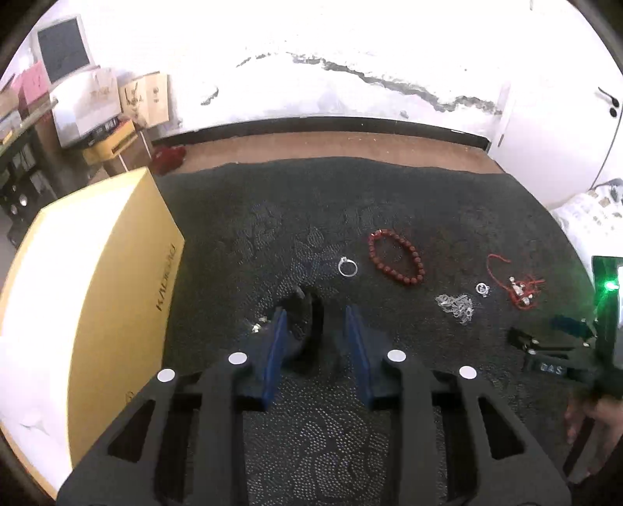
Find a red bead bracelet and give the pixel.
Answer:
(396, 257)

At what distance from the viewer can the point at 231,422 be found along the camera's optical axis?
51mm

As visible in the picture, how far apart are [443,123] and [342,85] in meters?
0.749

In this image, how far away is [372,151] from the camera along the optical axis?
1.238 meters

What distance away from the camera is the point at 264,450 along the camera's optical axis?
0.434 feet

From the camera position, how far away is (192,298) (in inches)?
8.39

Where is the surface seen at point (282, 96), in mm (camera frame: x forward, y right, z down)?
(1191, -173, -922)

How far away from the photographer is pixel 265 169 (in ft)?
1.132

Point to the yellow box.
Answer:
[97,280]

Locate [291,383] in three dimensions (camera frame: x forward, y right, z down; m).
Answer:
(0.168, -0.016, 0.105)

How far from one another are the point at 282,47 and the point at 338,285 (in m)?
1.368

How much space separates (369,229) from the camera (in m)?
0.268

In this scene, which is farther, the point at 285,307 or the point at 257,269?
the point at 257,269

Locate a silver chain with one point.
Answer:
[456,308]

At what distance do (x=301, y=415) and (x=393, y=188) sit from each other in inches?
11.68

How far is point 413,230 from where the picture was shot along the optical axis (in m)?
0.266

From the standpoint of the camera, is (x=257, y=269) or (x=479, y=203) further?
(x=479, y=203)

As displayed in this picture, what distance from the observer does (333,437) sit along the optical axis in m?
0.140

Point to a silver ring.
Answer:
(347,267)

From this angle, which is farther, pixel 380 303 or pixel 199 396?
pixel 380 303

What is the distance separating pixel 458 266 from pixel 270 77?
1.386 metres
